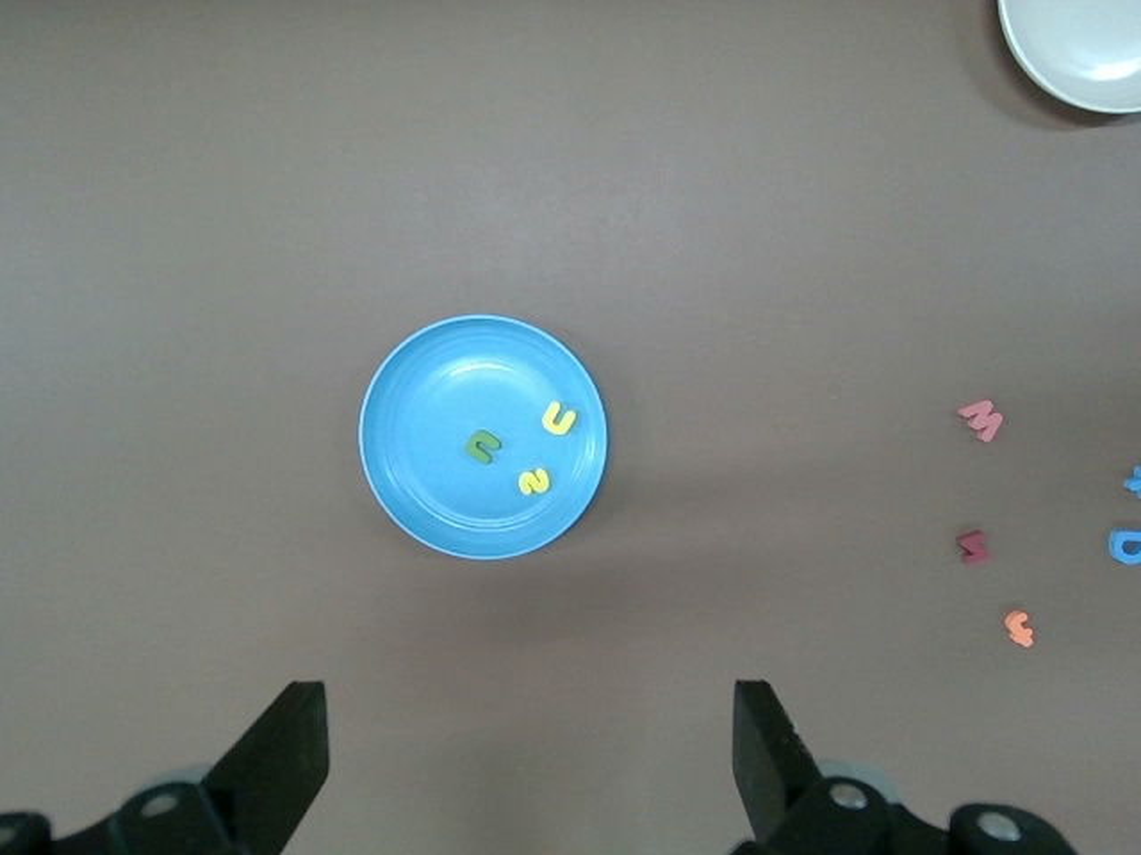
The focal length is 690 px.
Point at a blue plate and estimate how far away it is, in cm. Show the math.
Location: (466, 464)
Edges: (372, 382), (594, 492)
Size in the image = √((594 - 372)² + (492 - 382)²) = 248 px
Actual size ≈ 19.7 cm
Depth = focal length × actual size / size in the image = 690 × 19.7 / 248 = 54.8 cm
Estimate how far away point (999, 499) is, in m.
0.581
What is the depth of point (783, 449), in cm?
57.6
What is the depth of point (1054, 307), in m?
0.559
